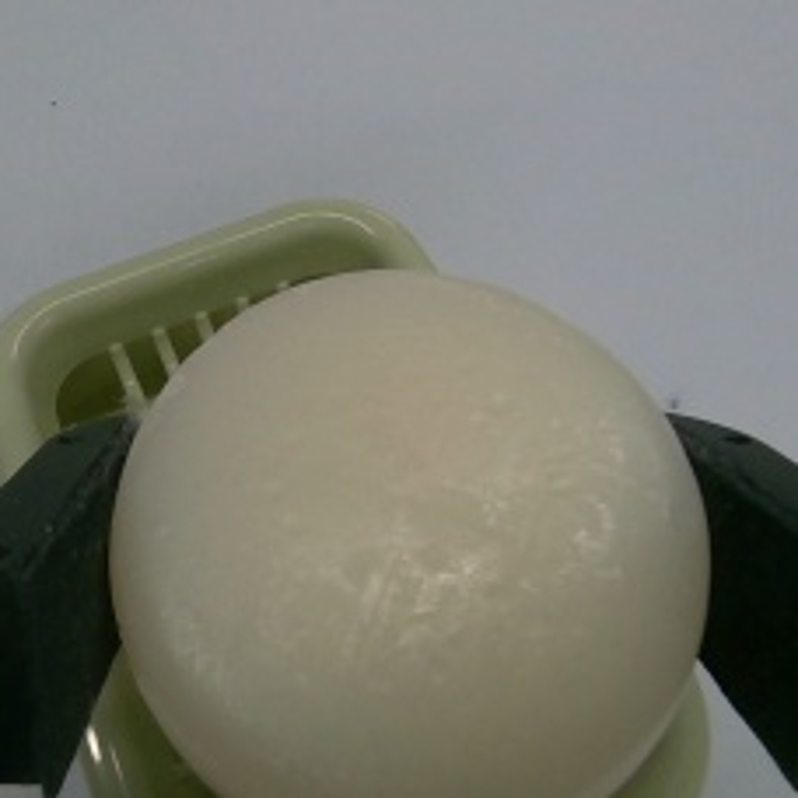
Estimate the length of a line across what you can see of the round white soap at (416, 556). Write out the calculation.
Real size ≈ 6.0 cm
Edge pixels: (113, 556), (705, 556)
Size in the image = 705 − 113 = 592 px
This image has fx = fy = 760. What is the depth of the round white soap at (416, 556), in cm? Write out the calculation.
Distance from the camera = focal length × real size / size in the image = 760 × 6.0 / 592 = 7.7 cm
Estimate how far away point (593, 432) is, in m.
0.08
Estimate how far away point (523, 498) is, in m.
0.07
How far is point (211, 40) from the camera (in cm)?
21.4
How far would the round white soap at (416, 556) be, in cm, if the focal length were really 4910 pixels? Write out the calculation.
Distance from the camera = focal length × real size / size in the image = 4910 × 6.0 / 592 = 49.8 cm
